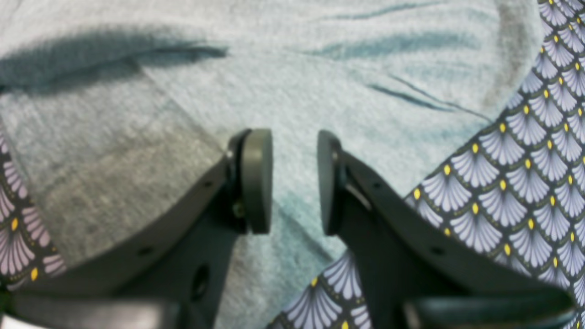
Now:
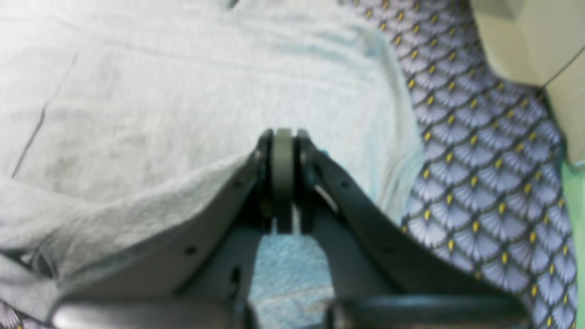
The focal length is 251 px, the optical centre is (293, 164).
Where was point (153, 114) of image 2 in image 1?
out of view
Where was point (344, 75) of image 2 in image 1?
out of view
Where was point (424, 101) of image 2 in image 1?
out of view
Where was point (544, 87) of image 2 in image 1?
out of view
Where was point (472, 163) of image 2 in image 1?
out of view
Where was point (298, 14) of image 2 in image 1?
out of view
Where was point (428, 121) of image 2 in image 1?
out of view
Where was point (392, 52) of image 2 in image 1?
out of view
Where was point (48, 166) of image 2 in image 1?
out of view
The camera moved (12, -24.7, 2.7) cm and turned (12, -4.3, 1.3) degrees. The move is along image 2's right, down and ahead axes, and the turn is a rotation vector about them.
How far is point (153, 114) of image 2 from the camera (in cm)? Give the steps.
Match in image 1: out of view, so can't triangulate
Depth by eye ≈ 24.8 cm
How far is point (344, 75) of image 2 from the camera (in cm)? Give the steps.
Match in image 1: out of view, so can't triangulate
Depth by eye ≈ 27.8 cm
